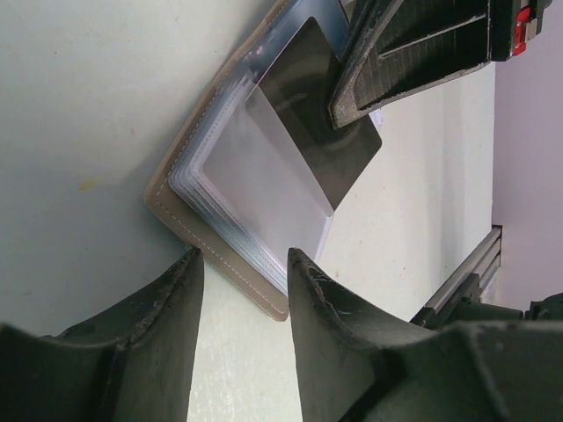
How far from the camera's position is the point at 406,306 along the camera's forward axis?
1.143 feet

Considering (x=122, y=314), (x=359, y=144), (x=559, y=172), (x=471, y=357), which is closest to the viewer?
(x=471, y=357)

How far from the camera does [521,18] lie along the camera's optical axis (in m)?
0.18

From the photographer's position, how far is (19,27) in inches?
3.79

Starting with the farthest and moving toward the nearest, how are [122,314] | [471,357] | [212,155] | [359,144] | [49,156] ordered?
[359,144], [212,155], [49,156], [122,314], [471,357]

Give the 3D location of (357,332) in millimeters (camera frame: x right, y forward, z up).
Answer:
(14, 70, -22)

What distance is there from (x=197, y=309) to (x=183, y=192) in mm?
40

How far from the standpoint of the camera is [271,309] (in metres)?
0.18

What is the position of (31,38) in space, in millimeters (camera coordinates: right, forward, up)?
(-70, 98, 48)

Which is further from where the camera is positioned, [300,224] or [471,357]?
[300,224]

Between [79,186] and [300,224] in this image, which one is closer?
[79,186]

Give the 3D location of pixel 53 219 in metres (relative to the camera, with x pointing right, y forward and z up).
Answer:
(-0.067, 0.105, -0.002)

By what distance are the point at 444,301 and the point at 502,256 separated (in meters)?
0.35

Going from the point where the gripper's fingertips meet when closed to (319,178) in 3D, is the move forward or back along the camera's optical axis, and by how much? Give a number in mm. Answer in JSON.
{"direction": "forward", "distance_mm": 45}

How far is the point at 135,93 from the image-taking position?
125mm

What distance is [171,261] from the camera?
0.460 ft

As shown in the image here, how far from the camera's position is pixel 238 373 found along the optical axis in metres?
0.17

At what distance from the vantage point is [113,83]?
0.389ft

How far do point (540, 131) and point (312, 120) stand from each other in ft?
2.00

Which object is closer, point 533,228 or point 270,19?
point 270,19

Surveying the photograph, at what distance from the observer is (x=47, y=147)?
4.07 inches

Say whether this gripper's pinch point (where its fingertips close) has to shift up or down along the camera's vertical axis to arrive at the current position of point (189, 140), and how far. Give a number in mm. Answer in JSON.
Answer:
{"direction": "up", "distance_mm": 45}

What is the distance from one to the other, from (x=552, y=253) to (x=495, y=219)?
0.10 meters

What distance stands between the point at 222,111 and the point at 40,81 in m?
0.06

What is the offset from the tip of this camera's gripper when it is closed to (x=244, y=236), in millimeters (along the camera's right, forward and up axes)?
(0, 2, 8)

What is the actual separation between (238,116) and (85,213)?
0.07m

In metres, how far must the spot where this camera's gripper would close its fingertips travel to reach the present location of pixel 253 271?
0.02
